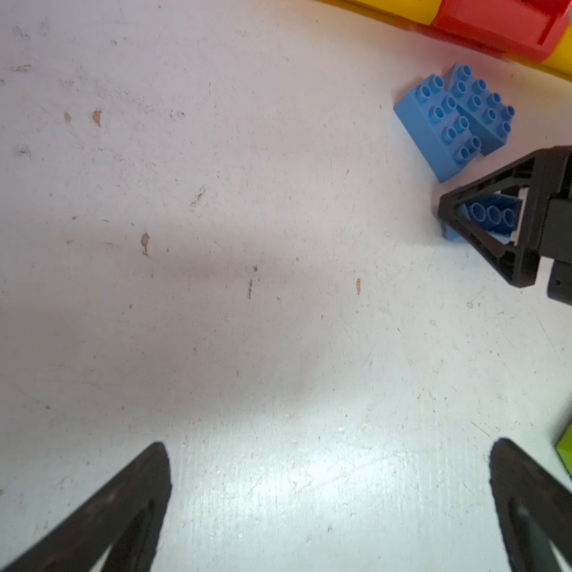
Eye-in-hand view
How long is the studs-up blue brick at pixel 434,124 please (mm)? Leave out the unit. 61
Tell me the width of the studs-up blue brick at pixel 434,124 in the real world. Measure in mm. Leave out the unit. 37
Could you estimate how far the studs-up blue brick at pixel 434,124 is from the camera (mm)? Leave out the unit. 225
